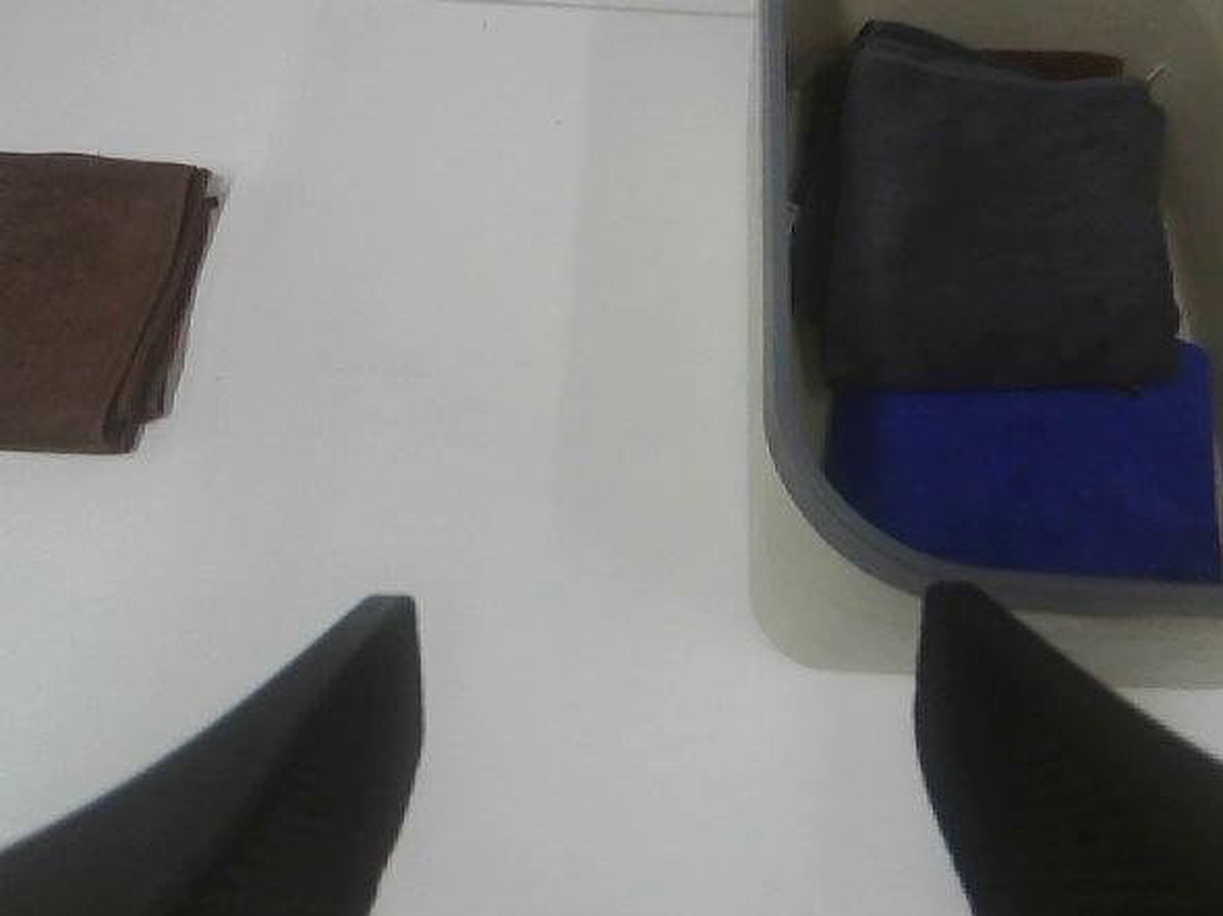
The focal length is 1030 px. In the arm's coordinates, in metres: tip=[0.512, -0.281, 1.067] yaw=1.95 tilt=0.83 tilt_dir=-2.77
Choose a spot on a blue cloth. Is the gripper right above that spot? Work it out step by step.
Blue cloth: pixel (1025, 465)
Spot straight below the gripper: (638, 842)
Error right in the image ~ 0.165 m
Error up in the image ~ 0.146 m
Image right, in the arm's axes = (cos(yaw), sin(yaw)) = (cos(1.95), sin(1.95)) = (-0.370, 0.929)
Image up, in the arm's axes = (-sin(yaw), cos(yaw)) = (-0.929, -0.370)
Move = error right * image right + error up * image up = 0.165 * (-0.370, 0.929) + 0.146 * (-0.929, -0.370) = (-0.197, 0.099) m
New position = tip + move = (0.512, -0.281) + (-0.197, 0.099) = (0.315, -0.182) m
Length of the move = sqrt((-0.197)**2 + 0.099**2) = 0.220 m
Lined up (within 0.02 m)? 0.220 >= 0.02, so no
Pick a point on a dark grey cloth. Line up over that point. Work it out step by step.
Dark grey cloth: pixel (987, 226)
Spot straight below the gripper: (638, 842)
Error right in the image ~ 0.159 m
Error up in the image ~ 0.259 m
Image right, in the arm's axes = (cos(yaw), sin(yaw)) = (cos(1.95), sin(1.95)) = (-0.370, 0.929)
Image up, in the arm's axes = (-sin(yaw), cos(yaw)) = (-0.929, -0.370)
Move = error right * image right + error up * image up = 0.159 * (-0.370, 0.929) + 0.259 * (-0.929, -0.370) = (-0.299, 0.052) m
New position = tip + move = (0.512, -0.281) + (-0.299, 0.052) = (0.213, -0.229) m
Length of the move = sqrt((-0.299)**2 + 0.052**2) = 0.303 m
Lined up before moving (within 0.02 m)? 0.303 >= 0.02, so no
